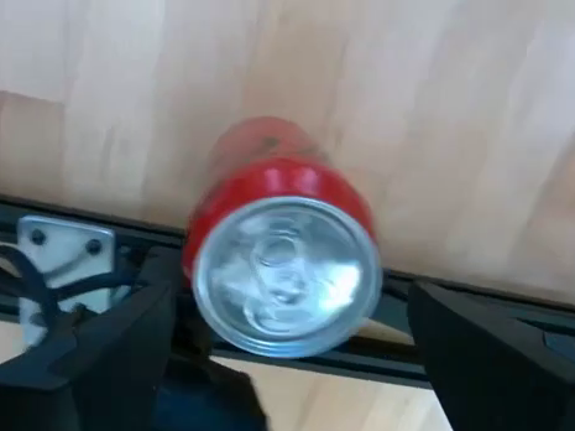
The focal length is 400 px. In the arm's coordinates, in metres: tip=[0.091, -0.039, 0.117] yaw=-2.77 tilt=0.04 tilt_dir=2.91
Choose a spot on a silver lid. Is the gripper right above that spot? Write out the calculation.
Silver lid: pixel (287, 274)
Where the gripper would land: (285, 273)
Gap right in the image ≈ 0.001 m
Gap up in the image ≈ 0.000 m
Image right, in the arm's axes = (cos(yaw), sin(yaw)) = (cos(-2.77), sin(-2.77)) = (-0.932, -0.363)
Image up, in the arm's axes = (-sin(yaw), cos(yaw)) = (0.363, -0.932)
Move = gap right · image right + gap up · image up = 0.001 · (-0.932, -0.363) + 0.000 · (0.363, -0.932) = (-0.001, 0.000) m
New position = tip + move = (0.091, -0.039) + (-0.001, 0.000) = (0.090, -0.039) m
Length of the move = √((-0.001)² + 0.000²) = 0.001 m
Lined up (within 0.02 m)? 0.001 < 0.02, so yes
